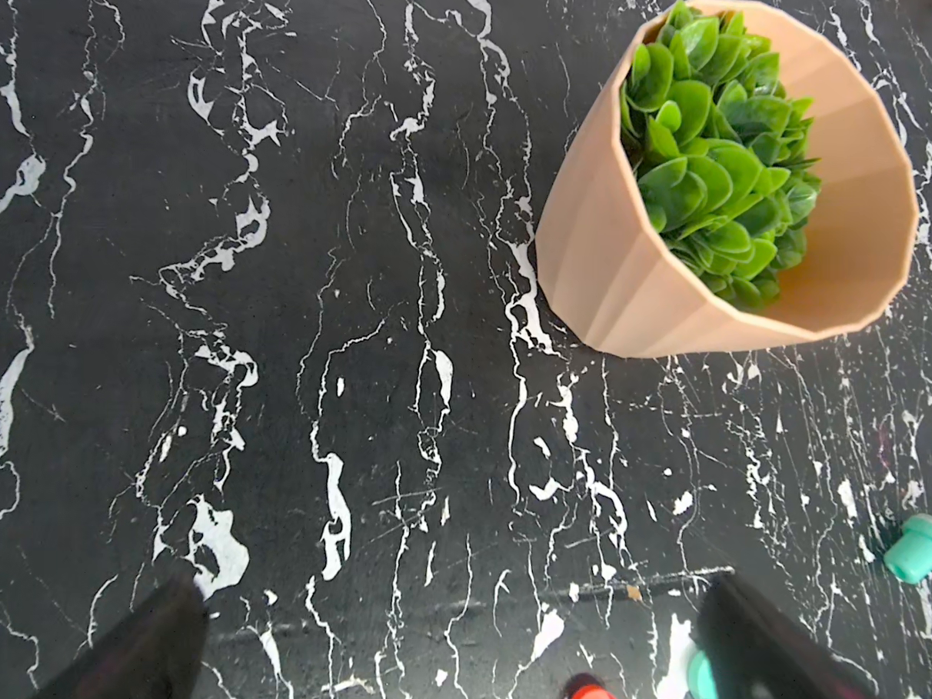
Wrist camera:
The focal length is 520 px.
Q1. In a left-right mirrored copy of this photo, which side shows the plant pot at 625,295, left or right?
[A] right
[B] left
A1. B

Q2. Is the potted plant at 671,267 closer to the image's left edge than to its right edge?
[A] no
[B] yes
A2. A

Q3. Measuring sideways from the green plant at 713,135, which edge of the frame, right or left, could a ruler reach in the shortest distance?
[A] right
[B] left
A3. A

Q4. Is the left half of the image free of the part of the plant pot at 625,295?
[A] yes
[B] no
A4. A

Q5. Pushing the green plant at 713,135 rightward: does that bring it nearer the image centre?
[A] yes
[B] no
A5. B

